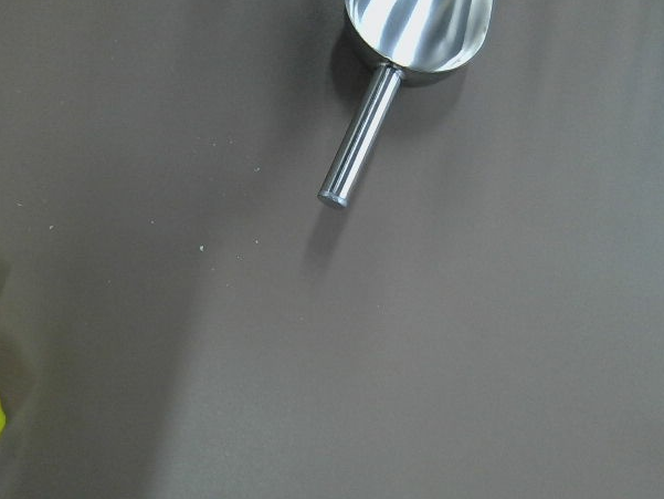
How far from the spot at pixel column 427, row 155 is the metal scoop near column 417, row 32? 82 mm
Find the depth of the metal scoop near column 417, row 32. 344 mm
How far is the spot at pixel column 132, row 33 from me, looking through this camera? 344 mm
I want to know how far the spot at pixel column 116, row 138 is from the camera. 342 mm
